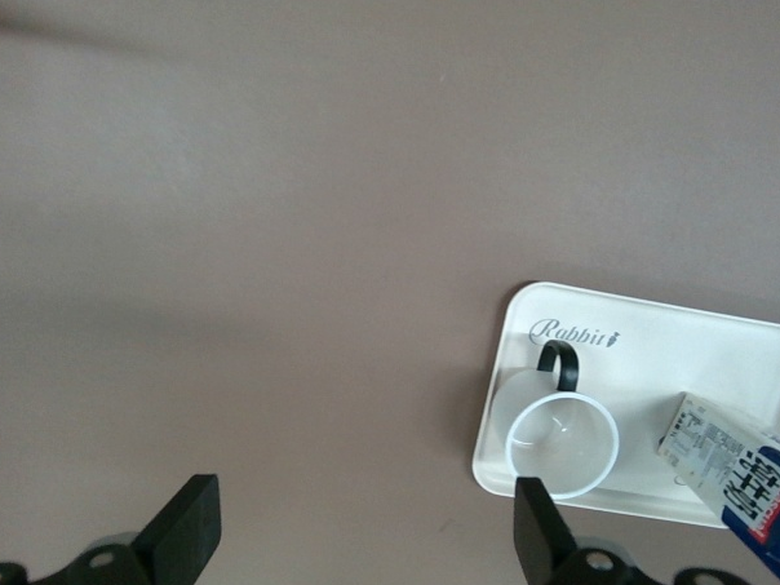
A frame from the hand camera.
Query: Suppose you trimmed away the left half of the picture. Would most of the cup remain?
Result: Yes
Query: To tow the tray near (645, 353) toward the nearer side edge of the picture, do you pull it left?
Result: No
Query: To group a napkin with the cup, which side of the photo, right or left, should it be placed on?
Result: Right
